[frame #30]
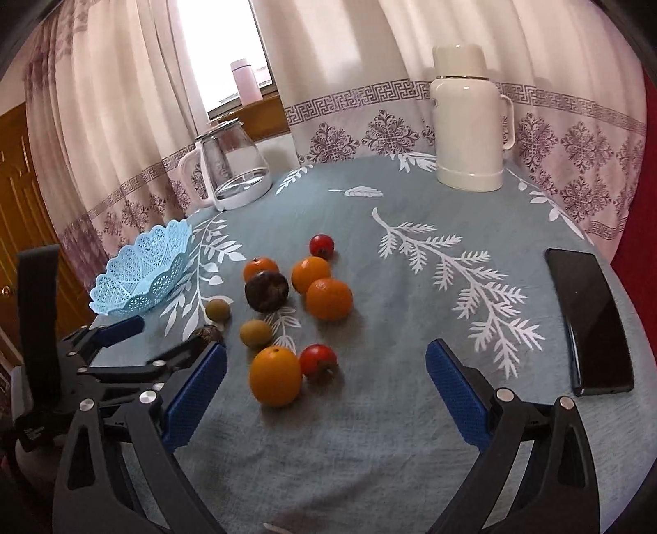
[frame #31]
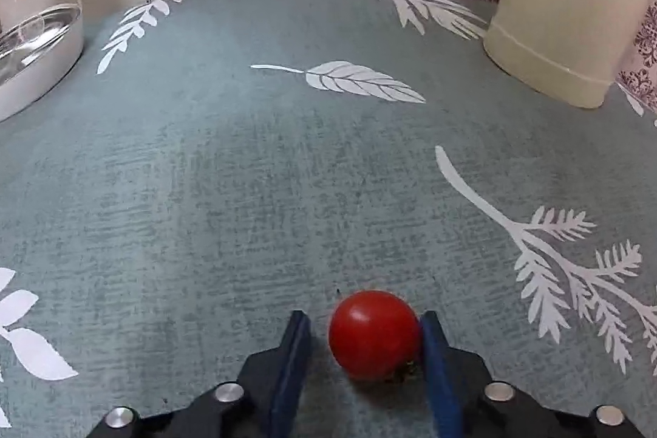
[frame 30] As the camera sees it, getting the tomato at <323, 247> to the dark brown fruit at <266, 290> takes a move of 5.2 cm left, 4.4 cm down and 5.0 cm back.
